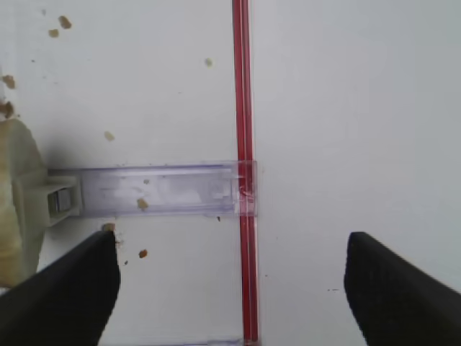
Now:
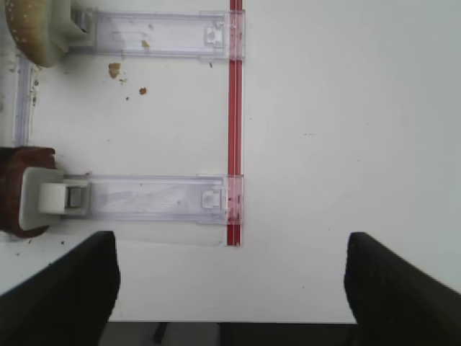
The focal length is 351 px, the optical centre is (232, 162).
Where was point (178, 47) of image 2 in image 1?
[179, 204]
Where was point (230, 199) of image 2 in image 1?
out of view
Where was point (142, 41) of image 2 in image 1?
[139, 200]
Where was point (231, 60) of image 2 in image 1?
[242, 217]
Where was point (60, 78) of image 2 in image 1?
[48, 244]
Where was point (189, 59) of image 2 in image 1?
[193, 216]
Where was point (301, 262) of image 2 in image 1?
out of view
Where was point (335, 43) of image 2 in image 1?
[364, 192]
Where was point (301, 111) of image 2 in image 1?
[322, 270]
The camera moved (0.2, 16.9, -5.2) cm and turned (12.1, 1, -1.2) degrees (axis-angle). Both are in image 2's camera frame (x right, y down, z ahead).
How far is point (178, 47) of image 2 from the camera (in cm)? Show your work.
Same point in image 1: (179, 204)
Lens distortion: small
Corrected for the turn = (179, 204) rotated by (-12.1, -1, 1.2) degrees = (168, 281)
Shift in y = 281 − 47 = 234 px
Pixels from centre = 281 − 162 = 119 px
Depth = (focal length × move down − pixels from centre × move ahead) ÷ shift = (351 × 16.9 − 119 × (-5.2)) ÷ 234 = (5931.9 − (-618.8)) ÷ 234 = 6550.7 ÷ 234 = 28.0 cm
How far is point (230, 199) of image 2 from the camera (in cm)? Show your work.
Same point in image 1: out of view, so can't triangulate
Estimated depth ≈ 27.3 cm
